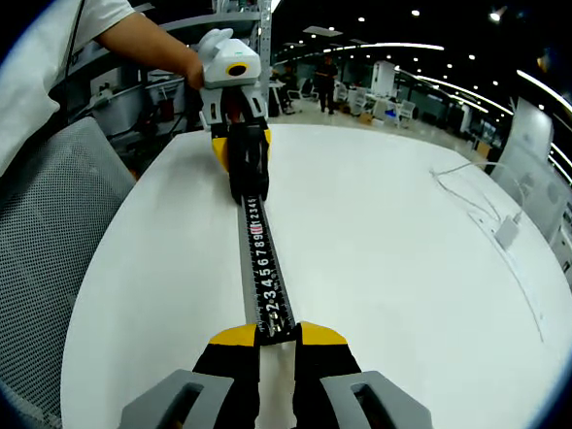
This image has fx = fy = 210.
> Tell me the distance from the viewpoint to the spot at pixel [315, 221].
21.5 cm
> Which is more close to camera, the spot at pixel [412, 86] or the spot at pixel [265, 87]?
the spot at pixel [265, 87]
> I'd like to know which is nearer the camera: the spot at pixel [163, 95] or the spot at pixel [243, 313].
the spot at pixel [243, 313]
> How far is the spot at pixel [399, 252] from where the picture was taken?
18.9 cm
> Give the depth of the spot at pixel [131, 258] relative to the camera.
15.3 cm
